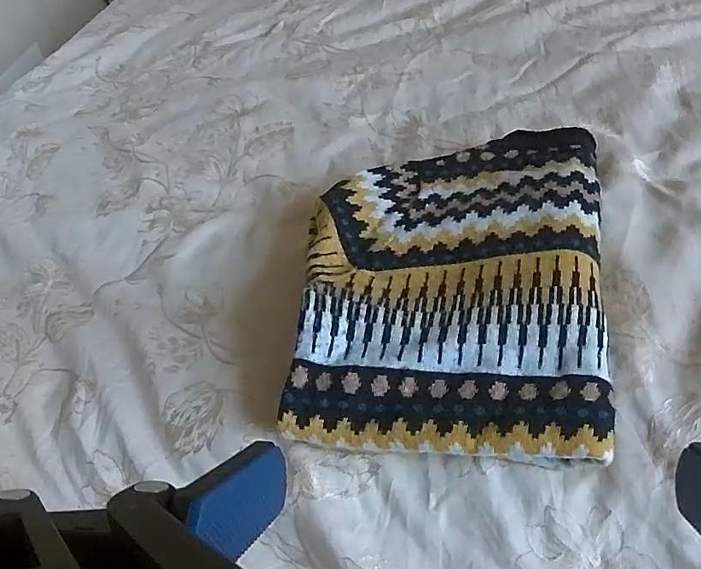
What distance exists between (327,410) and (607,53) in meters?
0.476

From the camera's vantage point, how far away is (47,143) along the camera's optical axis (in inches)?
28.86

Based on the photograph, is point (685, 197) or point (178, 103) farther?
point (178, 103)

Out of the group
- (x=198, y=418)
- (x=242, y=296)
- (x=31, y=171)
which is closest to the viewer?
(x=198, y=418)

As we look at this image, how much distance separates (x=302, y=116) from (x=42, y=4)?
1493 mm

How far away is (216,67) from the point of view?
0.759 m

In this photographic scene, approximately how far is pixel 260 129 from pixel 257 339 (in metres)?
0.273

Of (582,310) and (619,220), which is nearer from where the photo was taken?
(582,310)

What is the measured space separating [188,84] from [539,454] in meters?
0.625

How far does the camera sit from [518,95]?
0.580 meters

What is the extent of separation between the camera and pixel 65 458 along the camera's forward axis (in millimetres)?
436

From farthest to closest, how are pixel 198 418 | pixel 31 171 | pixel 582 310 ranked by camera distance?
1. pixel 31 171
2. pixel 198 418
3. pixel 582 310

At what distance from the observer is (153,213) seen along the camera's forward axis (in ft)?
1.943

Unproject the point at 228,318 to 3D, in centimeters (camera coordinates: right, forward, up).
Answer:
(-9.4, 47.8, -2.5)

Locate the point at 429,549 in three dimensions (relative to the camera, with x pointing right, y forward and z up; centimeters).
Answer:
(4.1, 34.0, -15.2)

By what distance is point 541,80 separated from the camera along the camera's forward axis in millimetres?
589

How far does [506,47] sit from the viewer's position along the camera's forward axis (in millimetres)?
642

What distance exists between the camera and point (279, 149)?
611 millimetres

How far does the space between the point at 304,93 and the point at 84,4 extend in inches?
61.10

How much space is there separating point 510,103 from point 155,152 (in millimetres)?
375

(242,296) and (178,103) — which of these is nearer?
(242,296)

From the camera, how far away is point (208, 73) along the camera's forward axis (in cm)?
75.4

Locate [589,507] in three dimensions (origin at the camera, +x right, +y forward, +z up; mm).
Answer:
(131, 324, -127)
